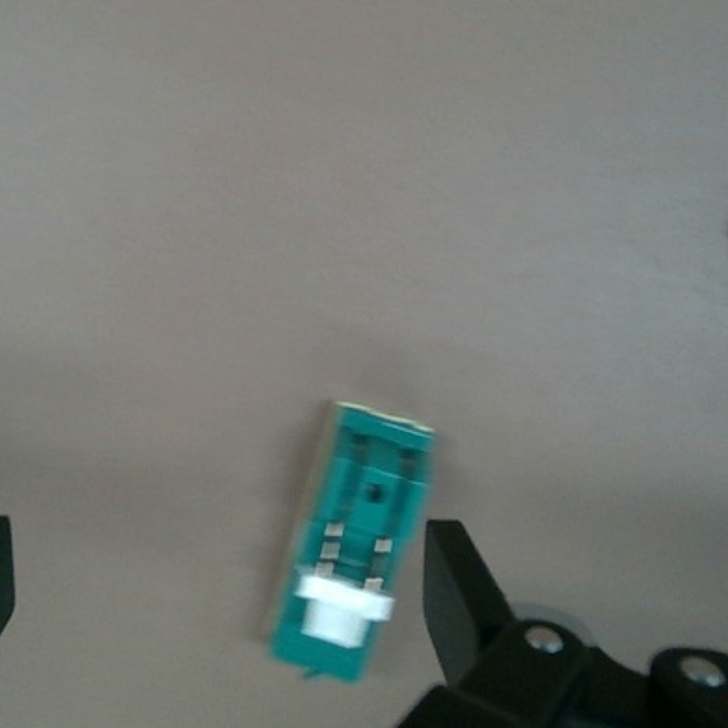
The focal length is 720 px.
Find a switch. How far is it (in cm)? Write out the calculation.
Location: (352, 563)
Opposite edges: (310, 675), (388, 415)
Span in pixels = sqrt((388 - 310)^2 + (675 - 415)^2) = 271 px
Physical span: about 12.2 cm
Depth = focal length * physical span / span in pixels = 720 * 12.2 / 271 = 32.4 cm
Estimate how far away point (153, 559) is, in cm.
35.9
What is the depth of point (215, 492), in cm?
35.9
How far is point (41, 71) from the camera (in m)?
0.367
